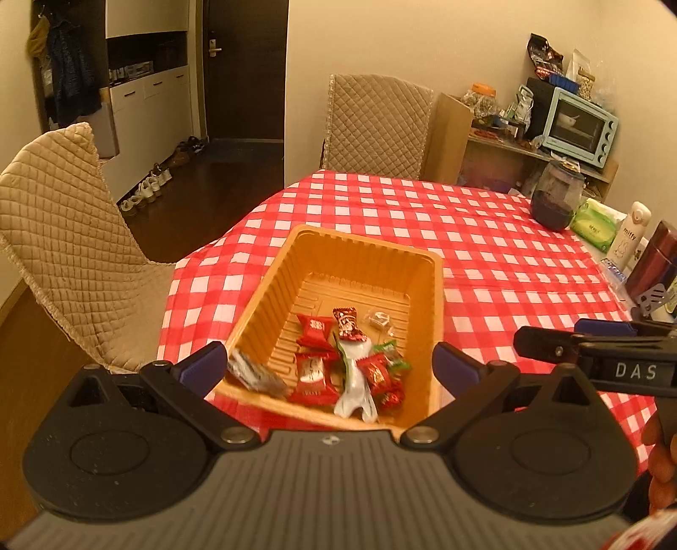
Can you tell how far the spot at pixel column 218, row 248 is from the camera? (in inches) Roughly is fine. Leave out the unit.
20

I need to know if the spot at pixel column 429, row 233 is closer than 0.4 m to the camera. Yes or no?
no

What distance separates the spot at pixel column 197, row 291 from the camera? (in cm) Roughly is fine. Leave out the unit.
44

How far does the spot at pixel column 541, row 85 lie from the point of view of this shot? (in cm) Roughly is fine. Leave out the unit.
103

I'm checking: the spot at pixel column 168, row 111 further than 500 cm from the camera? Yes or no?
no

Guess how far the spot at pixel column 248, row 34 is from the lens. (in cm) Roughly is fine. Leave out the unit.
233

